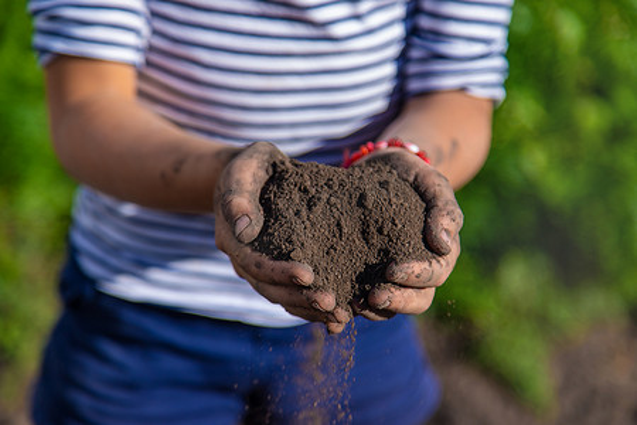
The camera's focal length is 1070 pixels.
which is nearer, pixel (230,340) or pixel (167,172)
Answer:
pixel (167,172)
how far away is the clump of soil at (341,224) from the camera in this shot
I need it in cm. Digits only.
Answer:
67.0
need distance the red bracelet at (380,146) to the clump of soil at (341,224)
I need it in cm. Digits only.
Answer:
7.5
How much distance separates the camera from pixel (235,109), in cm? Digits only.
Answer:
74.9
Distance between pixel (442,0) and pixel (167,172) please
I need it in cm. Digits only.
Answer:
23.1
